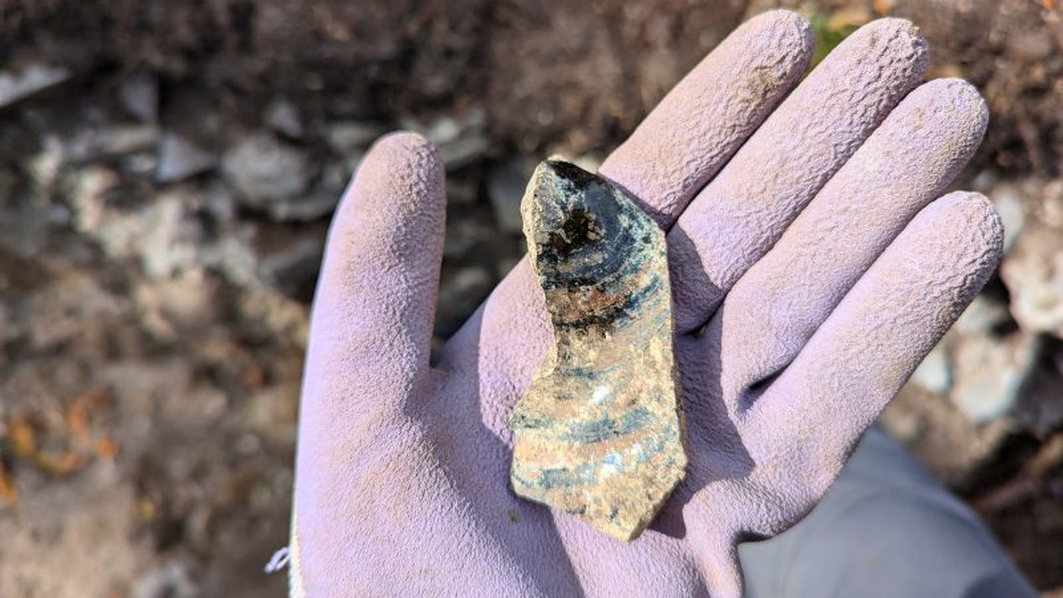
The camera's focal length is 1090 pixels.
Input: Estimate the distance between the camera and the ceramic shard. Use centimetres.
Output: Roughly 25.2 cm
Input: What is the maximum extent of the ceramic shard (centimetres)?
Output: Roughly 8.2 cm
